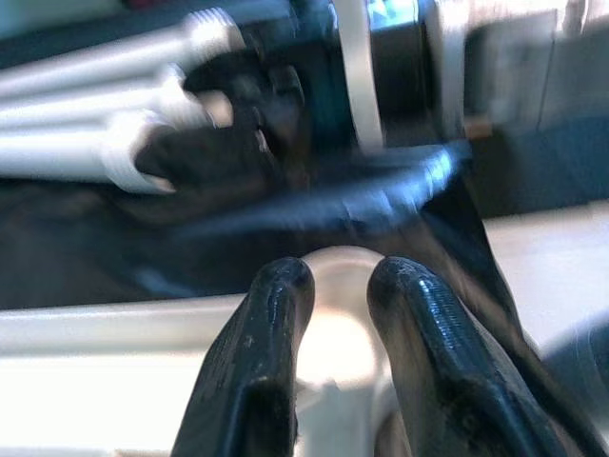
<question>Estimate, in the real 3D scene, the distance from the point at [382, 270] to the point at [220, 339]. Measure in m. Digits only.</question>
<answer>0.04</answer>
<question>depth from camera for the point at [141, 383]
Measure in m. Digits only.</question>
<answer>0.15</answer>
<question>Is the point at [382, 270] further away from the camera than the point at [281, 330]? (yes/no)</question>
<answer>Yes.</answer>
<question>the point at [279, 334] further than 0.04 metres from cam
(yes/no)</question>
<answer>Yes.</answer>
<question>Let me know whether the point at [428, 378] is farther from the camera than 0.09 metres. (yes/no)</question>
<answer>No.</answer>
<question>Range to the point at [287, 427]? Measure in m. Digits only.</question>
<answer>0.06</answer>
